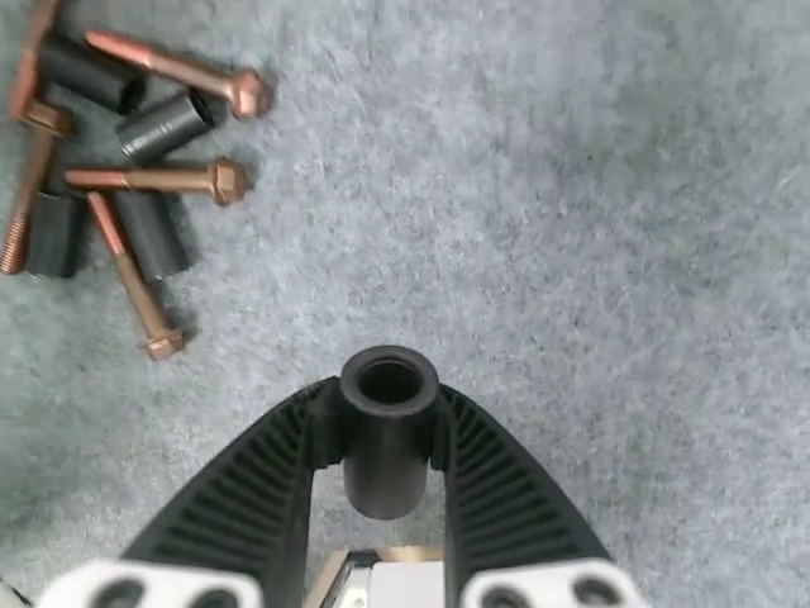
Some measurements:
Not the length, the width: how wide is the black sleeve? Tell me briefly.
The black sleeve: about 0.7 inches.
